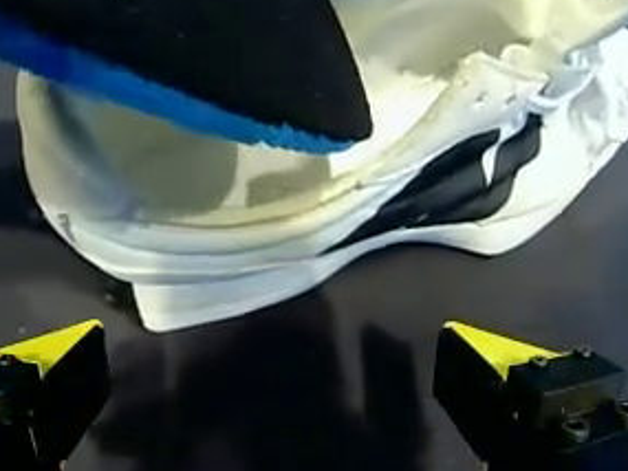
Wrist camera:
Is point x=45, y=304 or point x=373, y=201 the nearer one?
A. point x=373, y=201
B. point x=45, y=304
A
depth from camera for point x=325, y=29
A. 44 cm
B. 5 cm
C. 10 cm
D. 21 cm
C
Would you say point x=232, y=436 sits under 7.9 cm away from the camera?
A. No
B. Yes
A
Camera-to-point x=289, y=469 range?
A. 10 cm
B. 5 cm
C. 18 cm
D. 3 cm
C
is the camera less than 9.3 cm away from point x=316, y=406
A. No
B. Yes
A
